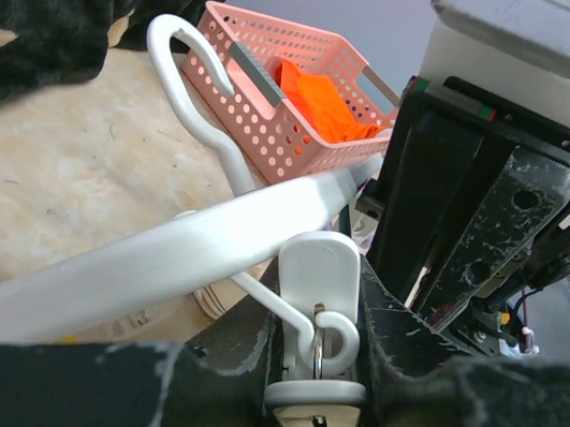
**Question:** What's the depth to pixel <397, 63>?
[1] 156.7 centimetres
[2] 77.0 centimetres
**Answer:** [2]

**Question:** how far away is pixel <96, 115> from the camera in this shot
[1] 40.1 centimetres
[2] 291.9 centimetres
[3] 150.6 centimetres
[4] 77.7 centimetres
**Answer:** [1]

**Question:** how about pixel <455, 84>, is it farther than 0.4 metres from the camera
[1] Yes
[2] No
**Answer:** [2]

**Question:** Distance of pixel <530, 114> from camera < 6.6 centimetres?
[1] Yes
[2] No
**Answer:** [2]

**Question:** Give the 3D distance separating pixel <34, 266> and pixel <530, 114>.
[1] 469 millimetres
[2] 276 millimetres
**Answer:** [2]

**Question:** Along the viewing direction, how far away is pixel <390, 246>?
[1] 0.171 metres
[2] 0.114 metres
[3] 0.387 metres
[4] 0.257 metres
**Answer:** [1]

